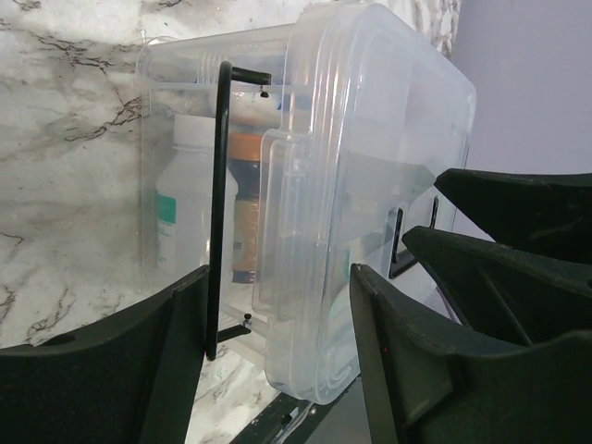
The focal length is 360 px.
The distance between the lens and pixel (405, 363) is 3 inches.
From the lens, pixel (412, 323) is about 3 inches away.
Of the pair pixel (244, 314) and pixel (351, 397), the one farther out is pixel (351, 397).
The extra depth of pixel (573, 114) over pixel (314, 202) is 19 inches.
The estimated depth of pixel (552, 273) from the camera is 6 inches.
